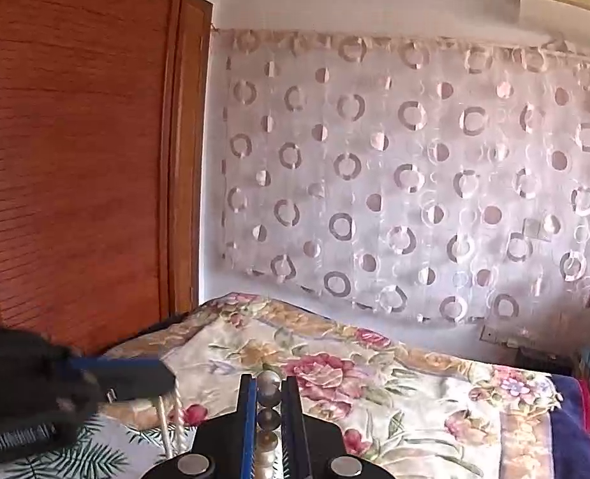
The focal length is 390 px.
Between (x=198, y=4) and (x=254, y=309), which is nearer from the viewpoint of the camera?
(x=254, y=309)

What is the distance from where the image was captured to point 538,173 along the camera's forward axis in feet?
5.379

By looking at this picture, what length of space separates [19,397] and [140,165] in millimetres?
1219

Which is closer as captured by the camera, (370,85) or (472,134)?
(472,134)

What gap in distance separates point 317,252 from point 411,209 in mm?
573

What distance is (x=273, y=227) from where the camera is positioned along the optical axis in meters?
2.269

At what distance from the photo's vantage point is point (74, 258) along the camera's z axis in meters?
1.012

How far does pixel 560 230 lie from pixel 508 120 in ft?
1.933

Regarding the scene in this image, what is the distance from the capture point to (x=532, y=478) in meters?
0.687

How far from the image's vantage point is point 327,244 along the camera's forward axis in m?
2.155

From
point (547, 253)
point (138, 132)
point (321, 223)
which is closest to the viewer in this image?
point (138, 132)

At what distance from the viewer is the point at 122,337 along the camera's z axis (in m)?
1.223

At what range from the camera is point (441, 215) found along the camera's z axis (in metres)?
1.890

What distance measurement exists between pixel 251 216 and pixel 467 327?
1369 mm

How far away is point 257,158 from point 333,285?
0.841 metres

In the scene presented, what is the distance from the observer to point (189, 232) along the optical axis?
7.665 feet

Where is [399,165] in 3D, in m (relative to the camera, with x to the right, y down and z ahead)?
(0.530, -0.385, 1.931)

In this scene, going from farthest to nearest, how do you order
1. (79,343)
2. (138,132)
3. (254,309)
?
(254,309), (138,132), (79,343)

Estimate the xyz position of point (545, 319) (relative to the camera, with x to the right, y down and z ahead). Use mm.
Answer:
(1305, 364, 1703)

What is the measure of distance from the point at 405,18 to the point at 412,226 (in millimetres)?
1118

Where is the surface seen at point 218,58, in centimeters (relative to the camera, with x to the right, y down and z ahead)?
(-44.6, -112.8, 220.6)

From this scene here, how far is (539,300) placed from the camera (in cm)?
170.8

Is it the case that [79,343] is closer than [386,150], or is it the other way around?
[79,343]
